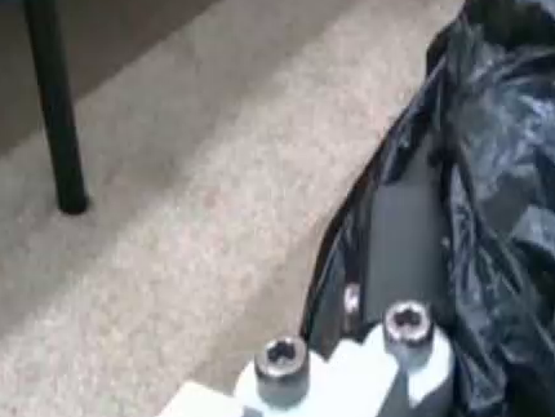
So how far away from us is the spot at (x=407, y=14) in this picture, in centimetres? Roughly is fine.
It's roughly 93 centimetres from the lens.

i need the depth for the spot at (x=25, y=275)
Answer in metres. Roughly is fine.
Close to 0.60 metres.

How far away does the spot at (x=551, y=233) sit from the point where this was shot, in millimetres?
89 millimetres, roughly.

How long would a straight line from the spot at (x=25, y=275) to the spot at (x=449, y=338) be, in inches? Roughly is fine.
22 inches or so.

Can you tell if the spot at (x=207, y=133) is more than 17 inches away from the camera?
Yes

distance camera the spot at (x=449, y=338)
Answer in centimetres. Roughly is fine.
It's roughly 9 centimetres from the lens.

